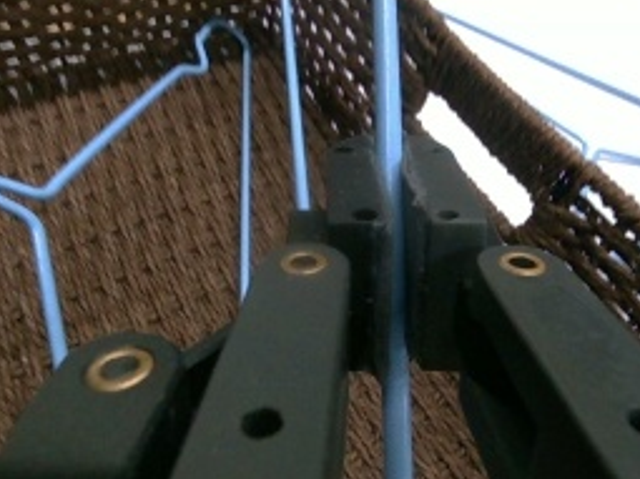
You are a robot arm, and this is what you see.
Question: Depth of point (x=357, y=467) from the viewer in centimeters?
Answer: 22.8

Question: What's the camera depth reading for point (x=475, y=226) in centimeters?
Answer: 8.5

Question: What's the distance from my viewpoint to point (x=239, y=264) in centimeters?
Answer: 27.0

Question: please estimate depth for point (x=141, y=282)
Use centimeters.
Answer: 25.3

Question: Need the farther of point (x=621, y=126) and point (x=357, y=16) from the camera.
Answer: point (x=621, y=126)

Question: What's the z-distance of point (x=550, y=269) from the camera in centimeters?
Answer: 7.8

